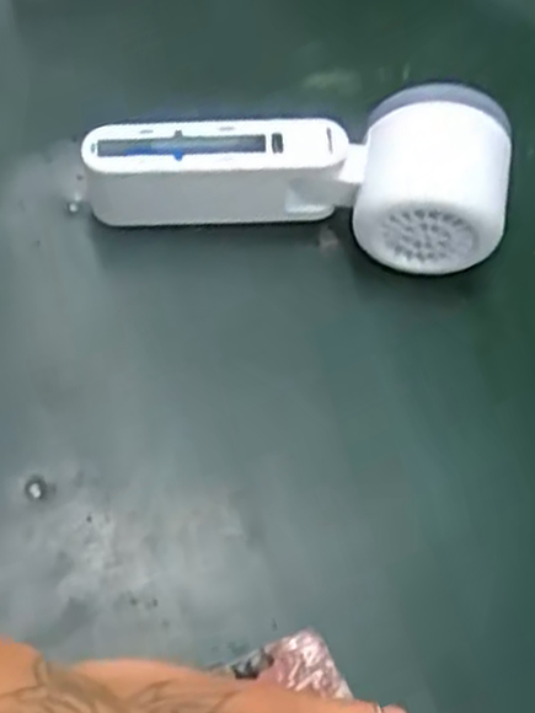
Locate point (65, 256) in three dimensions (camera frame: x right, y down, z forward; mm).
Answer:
(-85, -42, 404)

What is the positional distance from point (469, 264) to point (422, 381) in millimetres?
52

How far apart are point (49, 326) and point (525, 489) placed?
20.2 cm

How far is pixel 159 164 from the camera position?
37.9 cm

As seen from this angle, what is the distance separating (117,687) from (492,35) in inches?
14.23

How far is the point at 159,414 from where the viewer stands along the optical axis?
1.226 ft

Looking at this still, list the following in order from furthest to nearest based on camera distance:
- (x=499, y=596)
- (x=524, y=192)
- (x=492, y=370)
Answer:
1. (x=524, y=192)
2. (x=492, y=370)
3. (x=499, y=596)

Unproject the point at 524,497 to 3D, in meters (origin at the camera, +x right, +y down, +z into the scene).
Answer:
(0.100, 0.055, 0.379)

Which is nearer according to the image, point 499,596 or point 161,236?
point 499,596

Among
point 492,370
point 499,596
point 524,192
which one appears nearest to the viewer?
point 499,596

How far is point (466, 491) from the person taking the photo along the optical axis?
1.235ft

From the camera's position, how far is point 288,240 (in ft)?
1.359

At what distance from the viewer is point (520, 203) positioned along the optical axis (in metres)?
0.440

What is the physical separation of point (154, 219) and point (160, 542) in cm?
13.9

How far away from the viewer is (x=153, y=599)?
340 mm

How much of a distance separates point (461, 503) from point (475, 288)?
0.098m

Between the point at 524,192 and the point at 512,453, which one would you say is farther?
the point at 524,192

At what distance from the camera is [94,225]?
1.337 feet

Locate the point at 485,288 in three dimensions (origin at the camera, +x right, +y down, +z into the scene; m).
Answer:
(0.092, -0.029, 0.420)

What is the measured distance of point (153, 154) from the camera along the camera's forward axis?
38.4 cm

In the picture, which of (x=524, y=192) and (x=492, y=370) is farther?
(x=524, y=192)

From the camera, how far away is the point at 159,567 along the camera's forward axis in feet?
1.132

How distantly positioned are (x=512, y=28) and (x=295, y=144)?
158 mm
